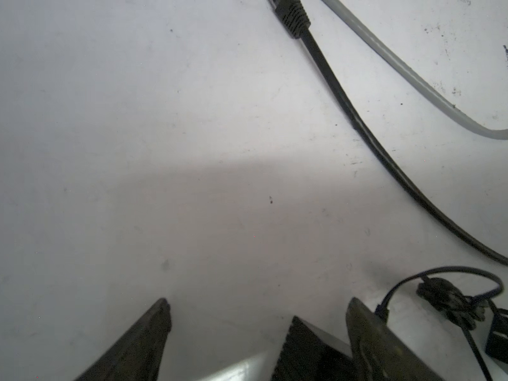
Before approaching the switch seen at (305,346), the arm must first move 2.3 cm right and 1.9 cm down.
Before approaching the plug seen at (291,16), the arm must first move 2.3 cm right and 11.5 cm up.
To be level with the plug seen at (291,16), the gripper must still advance 9.7 cm.
